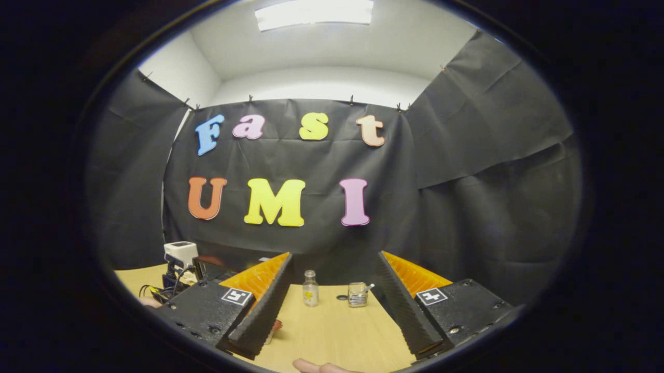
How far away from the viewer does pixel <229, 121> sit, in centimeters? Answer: Roughly 95.4cm from the viewpoint.
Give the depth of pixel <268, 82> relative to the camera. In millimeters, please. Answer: About 1534mm.
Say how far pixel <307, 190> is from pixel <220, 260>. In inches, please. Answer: It's about 29.0in.
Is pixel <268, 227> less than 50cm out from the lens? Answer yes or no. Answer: No.
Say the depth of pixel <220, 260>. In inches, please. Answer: Depth: 28.8in.
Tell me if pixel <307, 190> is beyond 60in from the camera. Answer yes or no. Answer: No.
